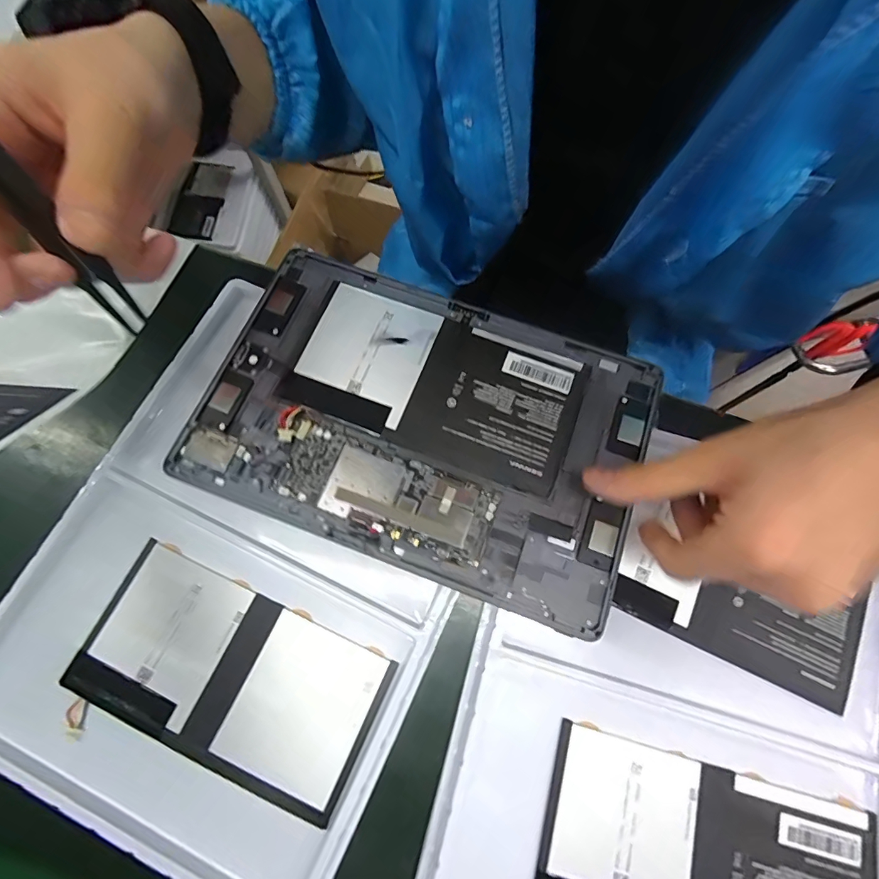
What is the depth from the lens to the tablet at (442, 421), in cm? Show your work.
Edge pixels: (230, 355), (629, 515)
Actual size parallel to the image plane ≈ 25.8 cm
Size in pixels = √((629 − 230)² + (515 − 355)²) = 430 px
Focal length ≈ 460 px
Distance = focal length × actual size / size in pixels = 460 × 25.8 / 430 = 27.6 cm
